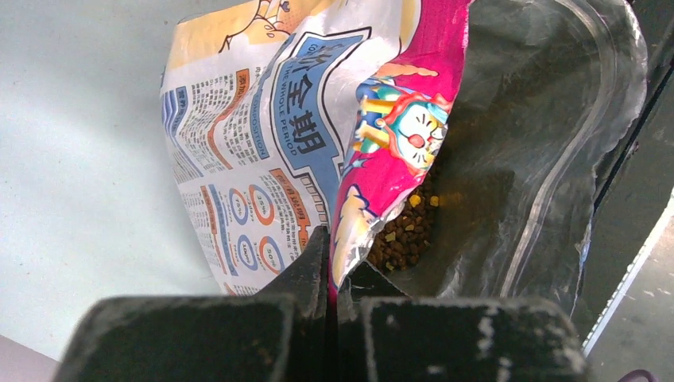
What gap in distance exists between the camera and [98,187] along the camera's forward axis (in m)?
0.45

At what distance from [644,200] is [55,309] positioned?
769mm

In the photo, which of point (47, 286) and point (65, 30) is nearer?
point (65, 30)

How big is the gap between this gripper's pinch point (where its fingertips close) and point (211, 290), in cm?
36.6

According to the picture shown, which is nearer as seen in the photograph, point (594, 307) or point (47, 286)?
point (594, 307)

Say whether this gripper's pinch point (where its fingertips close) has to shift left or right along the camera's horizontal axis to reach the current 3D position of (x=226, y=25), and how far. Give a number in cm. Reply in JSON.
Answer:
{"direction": "left", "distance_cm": 6.6}

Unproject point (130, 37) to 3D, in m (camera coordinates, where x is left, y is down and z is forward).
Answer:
(0.253, -0.188, 0.410)

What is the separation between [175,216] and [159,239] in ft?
0.14

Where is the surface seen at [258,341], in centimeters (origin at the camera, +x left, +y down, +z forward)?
(0.8, 1.4, 3.2)

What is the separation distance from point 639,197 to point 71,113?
2.212 feet

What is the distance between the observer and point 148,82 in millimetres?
416

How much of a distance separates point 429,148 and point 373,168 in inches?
0.73

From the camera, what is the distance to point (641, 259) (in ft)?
1.17

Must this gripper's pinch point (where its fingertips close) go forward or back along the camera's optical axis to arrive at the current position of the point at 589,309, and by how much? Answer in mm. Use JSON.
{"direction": "forward", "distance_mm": 226}

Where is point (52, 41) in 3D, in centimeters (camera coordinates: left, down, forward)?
(36.4, -19.0, 42.8)

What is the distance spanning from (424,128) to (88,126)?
0.49 meters

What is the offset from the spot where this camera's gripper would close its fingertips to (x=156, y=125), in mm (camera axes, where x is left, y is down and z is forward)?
(227, -101, 276)

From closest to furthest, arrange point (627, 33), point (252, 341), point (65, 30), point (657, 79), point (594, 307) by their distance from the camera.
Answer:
point (252, 341) → point (627, 33) → point (657, 79) → point (594, 307) → point (65, 30)

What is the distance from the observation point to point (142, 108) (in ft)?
1.39

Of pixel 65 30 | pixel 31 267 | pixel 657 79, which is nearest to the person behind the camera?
pixel 657 79

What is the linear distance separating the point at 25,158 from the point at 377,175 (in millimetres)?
578

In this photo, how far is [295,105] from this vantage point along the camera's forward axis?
140 mm

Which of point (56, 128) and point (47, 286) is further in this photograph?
point (47, 286)

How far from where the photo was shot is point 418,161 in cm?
9.9

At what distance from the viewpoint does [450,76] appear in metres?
0.11

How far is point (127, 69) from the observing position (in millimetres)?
418

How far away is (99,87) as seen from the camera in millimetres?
429
